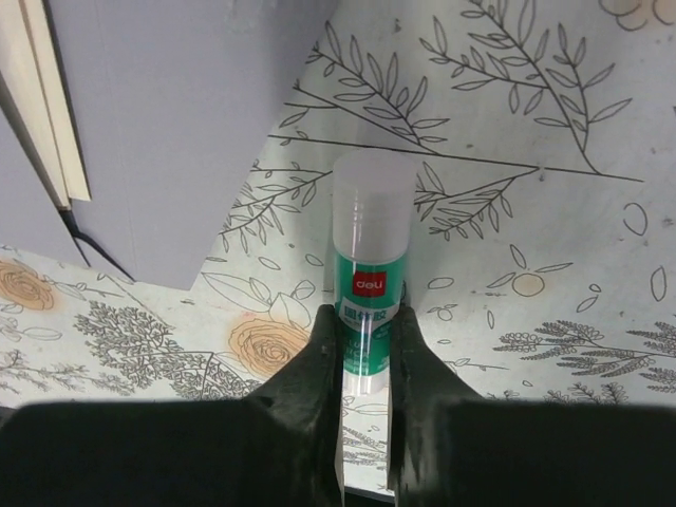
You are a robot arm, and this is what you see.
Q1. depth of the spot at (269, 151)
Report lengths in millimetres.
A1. 122 millimetres

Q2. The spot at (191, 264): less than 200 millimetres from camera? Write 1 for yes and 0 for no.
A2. 1

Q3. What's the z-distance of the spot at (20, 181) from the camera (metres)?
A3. 0.134 metres

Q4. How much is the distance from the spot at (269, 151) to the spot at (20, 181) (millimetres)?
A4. 73 millimetres

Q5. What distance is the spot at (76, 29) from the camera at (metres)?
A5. 0.110 metres

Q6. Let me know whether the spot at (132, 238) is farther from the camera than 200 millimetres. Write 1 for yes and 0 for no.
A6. 0

